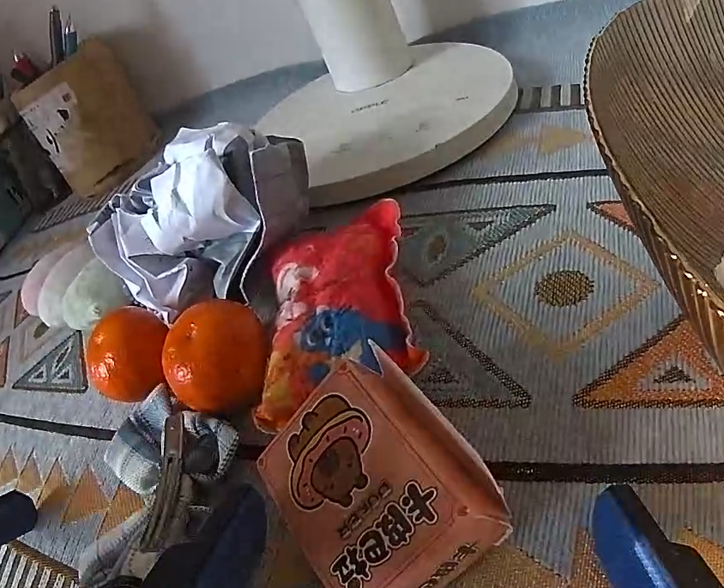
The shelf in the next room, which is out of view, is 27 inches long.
How far is point column 439, row 202 from where the picture was taken? Report lengths in millimetres. Roughly is fine. Answer: 219
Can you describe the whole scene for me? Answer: A patterned cloth with geometric shapes covers a surface that holds crumpled paper, two orange citrus fruits, a shiny red packet, a small printed box and a striped fabric item with a clip. A round white base stands behind them, with a holder of pens at the back left and part of a ribbed golden-brown object on the right. Dark blue gripper tips show along the bottom edge.
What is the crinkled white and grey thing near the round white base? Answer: It looks like a crumpled piece of paper.
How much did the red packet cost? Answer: The photo doesn't show a price, so I can't tell.
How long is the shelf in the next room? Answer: 27 inches
